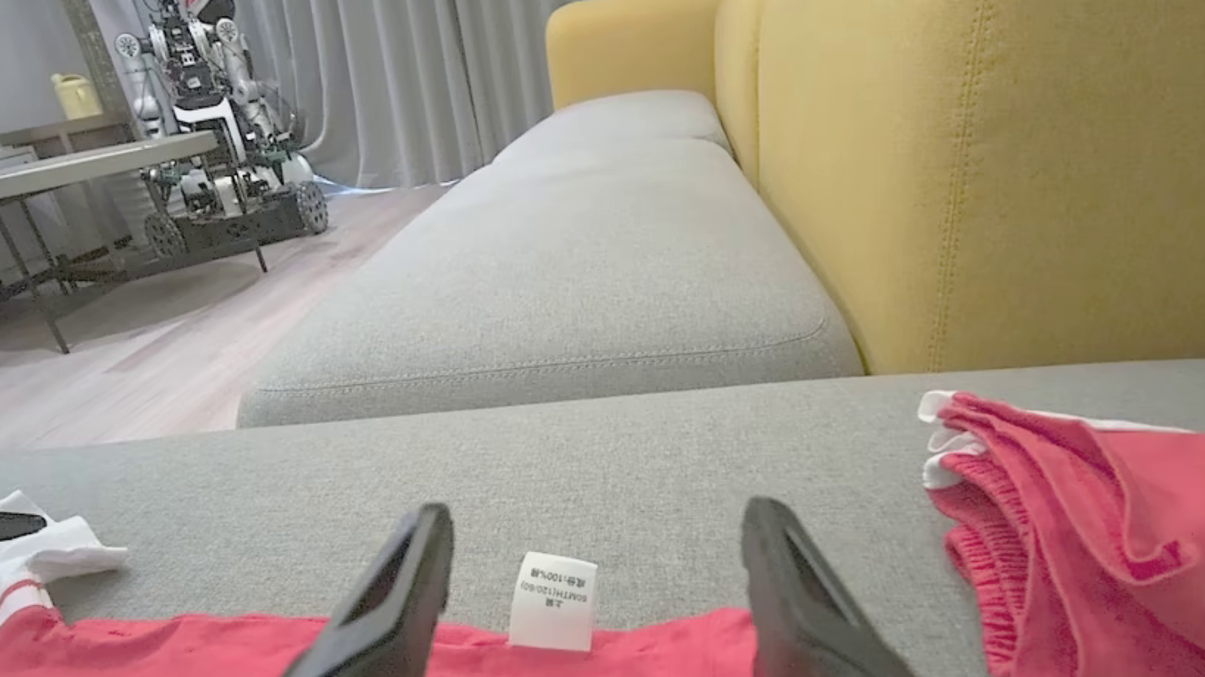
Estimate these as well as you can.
The white care label at (x=555, y=590) — how wide is it in reality in mm?
It's about 25 millimetres across.
Which is nearer to the camera, would you say: the white care label at (x=555, y=590) or the backrest at (x=1096, y=65)?
Going with the white care label.
